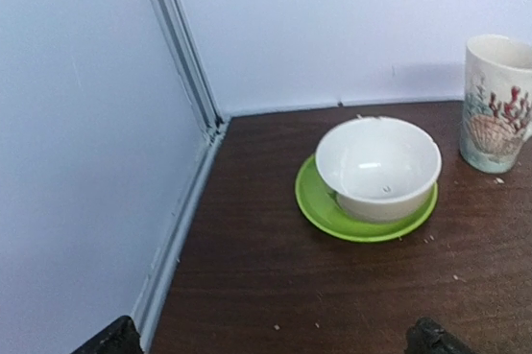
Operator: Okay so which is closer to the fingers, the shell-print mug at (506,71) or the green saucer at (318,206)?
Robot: The green saucer.
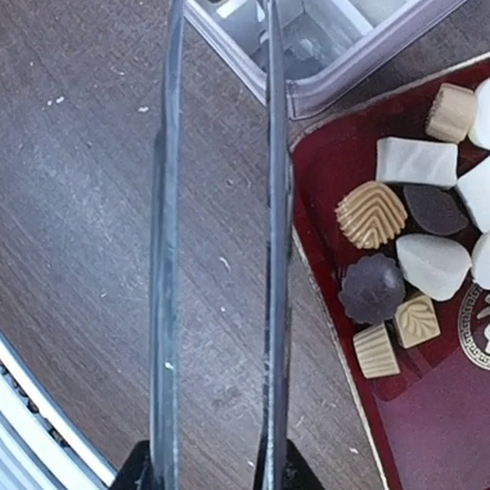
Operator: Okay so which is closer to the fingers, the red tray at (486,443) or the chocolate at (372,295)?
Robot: The chocolate.
